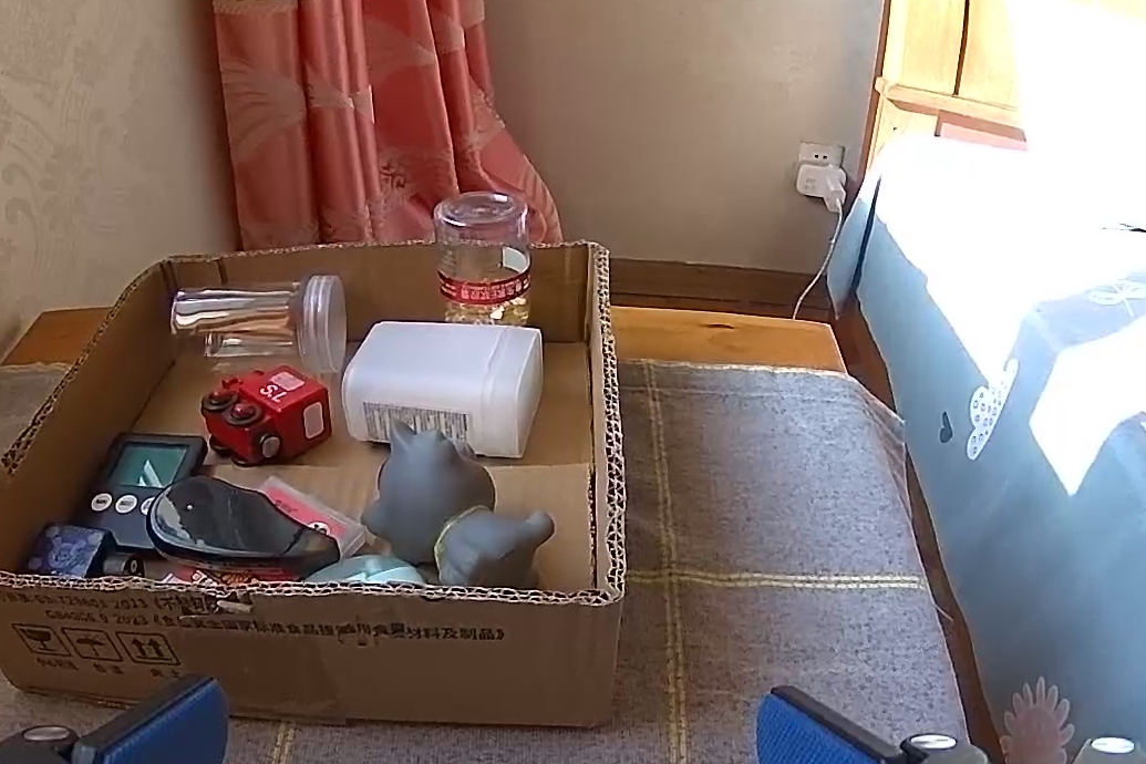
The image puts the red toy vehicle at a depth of 36.9 centimetres.
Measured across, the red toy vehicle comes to 6.1 centimetres.
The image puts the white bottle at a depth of 36.1 centimetres.
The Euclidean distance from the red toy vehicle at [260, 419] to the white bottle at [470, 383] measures 9.8 centimetres.
